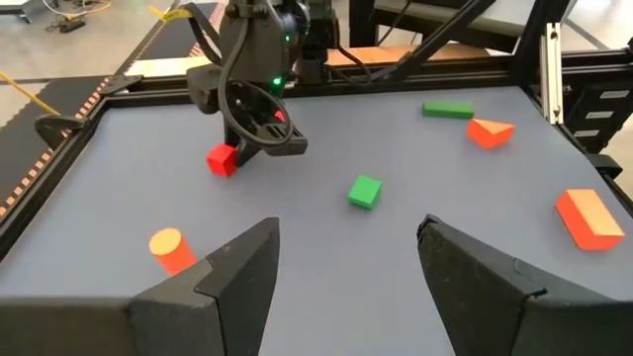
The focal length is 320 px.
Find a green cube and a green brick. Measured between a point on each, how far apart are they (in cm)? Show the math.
Green cube: at (365, 191), depth ≈ 38.5 cm
Green brick: at (447, 110), depth ≈ 50.1 cm
Offset across the image ≈ 19.1 cm
Depth offset = 50.1 - 38.5 = 11.6 cm
Total distance = √(offset across the image² + depth offset²) = √(19.1² + 11.6²) = 22.3 cm
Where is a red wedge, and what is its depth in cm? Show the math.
Position in the image: (491, 133)
Edge pixels: (487, 149), (491, 120)
Size in the image = √((491 - 487)² + (149 - 120)²) = 29 px
True size ≈ 4.0 cm
Depth = focal length · true size / size in the image = 320 · 4.0 / 29 = 44.1 cm
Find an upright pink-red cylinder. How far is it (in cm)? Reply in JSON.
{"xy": [170, 250], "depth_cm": 29.6}
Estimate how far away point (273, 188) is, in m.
0.423
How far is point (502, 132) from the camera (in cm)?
43.8
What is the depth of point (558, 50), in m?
0.493
